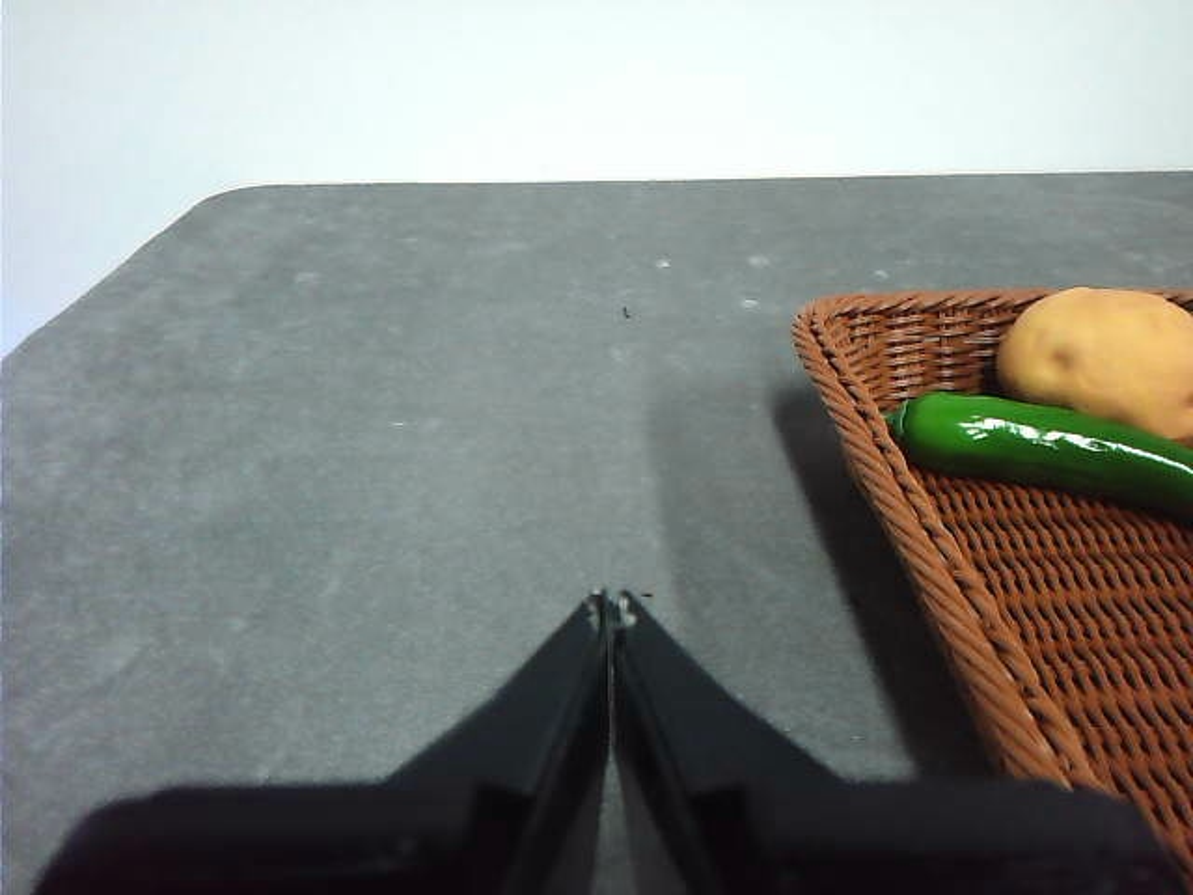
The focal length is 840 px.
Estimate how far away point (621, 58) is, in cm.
70.6
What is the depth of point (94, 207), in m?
0.731
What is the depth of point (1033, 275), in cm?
56.0
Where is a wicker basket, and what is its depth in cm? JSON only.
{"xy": [932, 560], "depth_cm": 22.5}
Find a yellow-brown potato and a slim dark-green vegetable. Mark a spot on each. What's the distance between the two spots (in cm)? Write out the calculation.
Yellow-brown potato: at (1100, 358), depth: about 32.1 cm
Slim dark-green vegetable: at (1044, 448), depth: about 32.2 cm
Offset in the image plane: about 4.0 cm
Depth offset = 32.2 - 32.1 = 0.1 cm
Total distance = sqrt(offset in the image plane^2 + depth offset^2) = sqrt(4.0^2 + 0.1^2) = 4.0 cm
